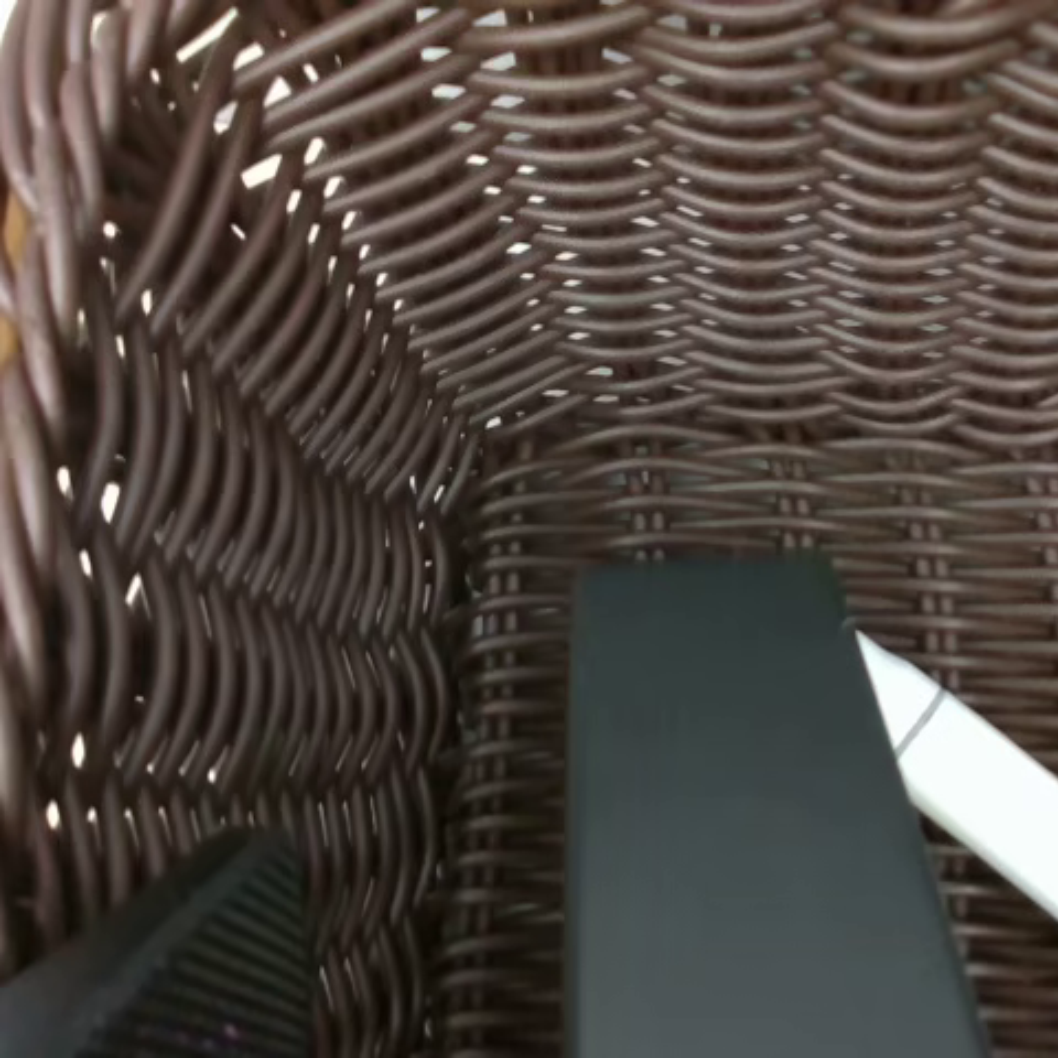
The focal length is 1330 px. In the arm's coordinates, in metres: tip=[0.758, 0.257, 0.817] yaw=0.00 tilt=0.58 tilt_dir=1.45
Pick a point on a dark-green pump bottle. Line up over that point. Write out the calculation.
Dark-green pump bottle: at (739, 794)
Spot straight below the gripper: (753, 864)
Error right in the picture ≈ 0.000 m
Error up in the picture ≈ 0.006 m
Picture right, in the arm's axes = (cos(yaw), sin(yaw)) = (cos(0.00), sin(0.00)) = (1.000, 0.000)
Picture up, in the arm's axes = (-sin(yaw), cos(yaw)) = (0.000, 1.000)
Move = error right · picture right + error up · picture up = 0.000 · (1.000, 0.000) + 0.006 · (0.000, 1.000) = (0.000, 0.006) m
New position = tip + move = (0.758, 0.257) + (0.000, 0.006) = (0.758, 0.263) m
Distance to move = √(0.000² + 0.006²) = 0.006 m
Lined up before the move (within 0.02 m)? 0.006 < 0.02, so yes
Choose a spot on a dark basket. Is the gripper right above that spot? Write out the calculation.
Dark basket: at (884, 265)
Spot straight below the gripper: (753, 864)
Error right in the picture ≈ 0.025 m
Error up in the picture ≈ 0.078 m
Picture right, in the arm's axes = (cos(yaw), sin(yaw)) = (cos(0.00), sin(0.00)) = (1.000, 0.000)
Picture up, in the arm's axes = (-sin(yaw), cos(yaw)) = (0.000, 1.000)
Move = error right · picture right + error up · picture up = 0.025 · (1.000, 0.000) + 0.078 · (0.000, 1.000) = (0.025, 0.078) m
New position = tip + move = (0.758, 0.257) + (0.025, 0.078) = (0.783, 0.335) m
Distance to move = √(0.025² + 0.078²) = 0.082 m
Lined up (within 0.02 m)? 0.082 ≥ 0.02, so no
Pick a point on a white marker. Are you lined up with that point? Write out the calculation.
White marker: at (1039, 827)
Spot straight below the gripper: (753, 864)
Error right in the picture ≈ 0.047 m
Error up in the picture ≈ 0.000 m
Picture right, in the arm's axes = (cos(yaw), sin(yaw)) = (cos(0.00), sin(0.00)) = (1.000, 0.000)
Picture up, in the arm's axes = (-sin(yaw), cos(yaw)) = (0.000, 1.000)
Move = error right · picture right + error up · picture up = 0.047 · (1.000, 0.000) + 0.000 · (0.000, 1.000) = (0.047, 0.000) m
New position = tip + move = (0.758, 0.257) + (0.047, 0.000) = (0.805, 0.257) m
Distance to move = √(0.047² + 0.000²) = 0.047 m
Lined up (within 0.02 m)? 0.047 ≥ 0.02, so no
